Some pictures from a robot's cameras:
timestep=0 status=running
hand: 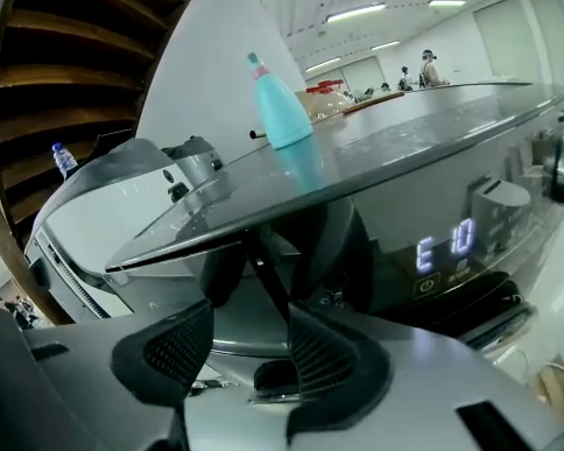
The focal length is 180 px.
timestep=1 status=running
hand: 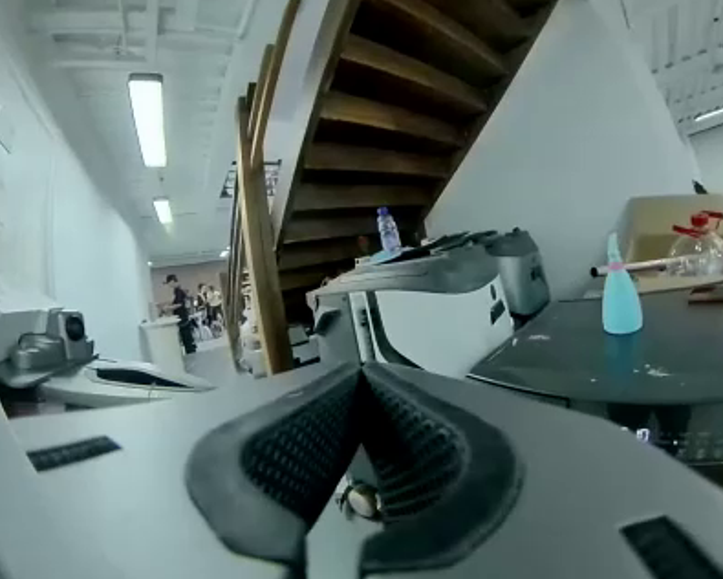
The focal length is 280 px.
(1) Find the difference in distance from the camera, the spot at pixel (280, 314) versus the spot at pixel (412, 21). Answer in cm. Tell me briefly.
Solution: Estimated 86.3 cm.
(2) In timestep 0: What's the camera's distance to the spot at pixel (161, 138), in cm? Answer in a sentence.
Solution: Its depth is about 126.4 cm.
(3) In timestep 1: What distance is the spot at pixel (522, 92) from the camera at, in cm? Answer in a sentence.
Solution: The depth is 132.2 cm.
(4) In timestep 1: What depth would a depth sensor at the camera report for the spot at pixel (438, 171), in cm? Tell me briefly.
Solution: Close to 184.1 cm.
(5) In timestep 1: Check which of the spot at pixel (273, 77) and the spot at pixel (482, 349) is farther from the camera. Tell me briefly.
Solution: Looks like the spot at pixel (273, 77).
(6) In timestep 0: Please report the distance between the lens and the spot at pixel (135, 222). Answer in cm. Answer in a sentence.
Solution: It's 34.1 cm away.
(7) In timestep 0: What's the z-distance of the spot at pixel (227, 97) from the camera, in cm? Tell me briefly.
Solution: Close to 117.9 cm.
